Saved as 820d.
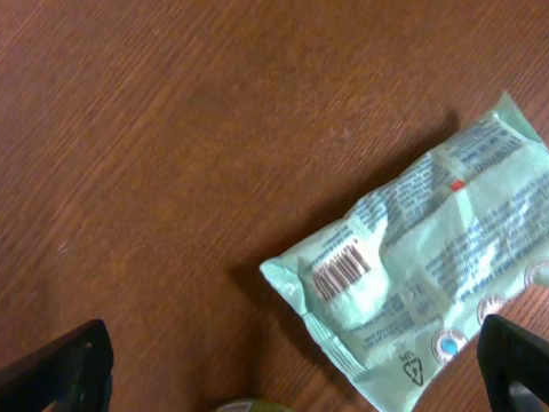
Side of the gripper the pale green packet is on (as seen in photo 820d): right
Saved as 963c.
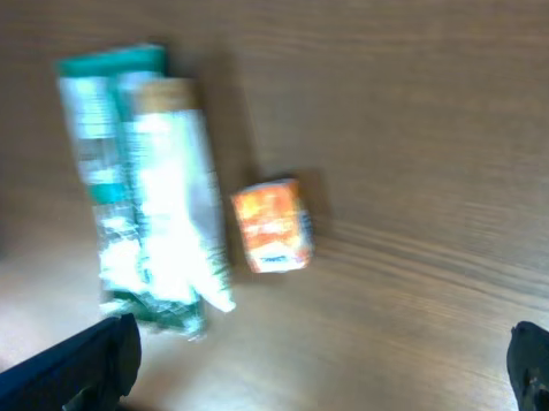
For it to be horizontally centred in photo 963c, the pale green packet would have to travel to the right.
